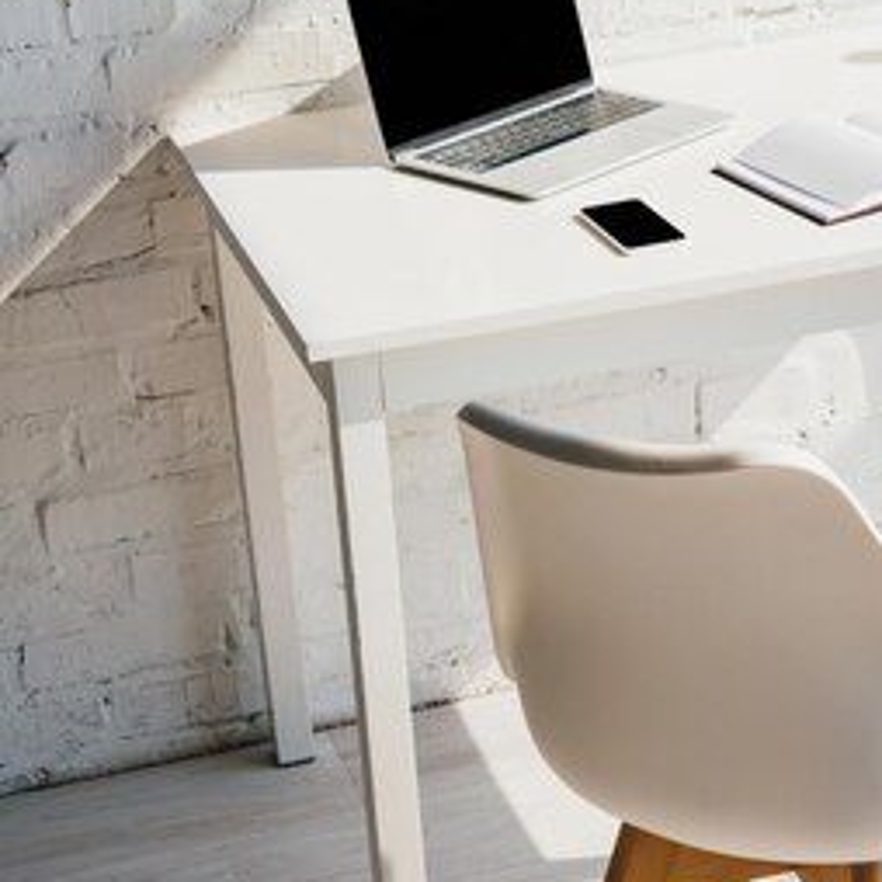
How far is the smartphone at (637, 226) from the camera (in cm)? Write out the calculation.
Opposite edges: (577, 217), (684, 236)
Physical size across the line of sight: about 9.4 cm
Size in pixels = sqrt((684 - 577)^2 + (236 - 217)^2) = 109 px
Focal length: about 2900 px
Depth = focal length * physical size / size in pixels = 2900 * 9.4 / 109 = 250.1 cm
